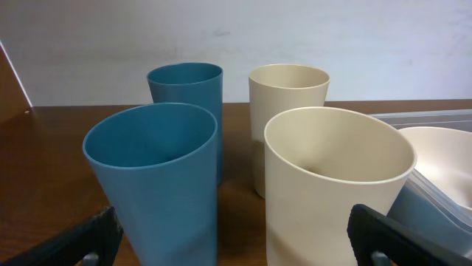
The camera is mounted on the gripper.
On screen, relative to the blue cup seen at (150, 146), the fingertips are lower.
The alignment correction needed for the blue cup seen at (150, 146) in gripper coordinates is 7.5cm left and 3.0cm down.
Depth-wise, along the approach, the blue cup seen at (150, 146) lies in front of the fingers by 11.1cm.
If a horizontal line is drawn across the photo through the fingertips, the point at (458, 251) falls below it.
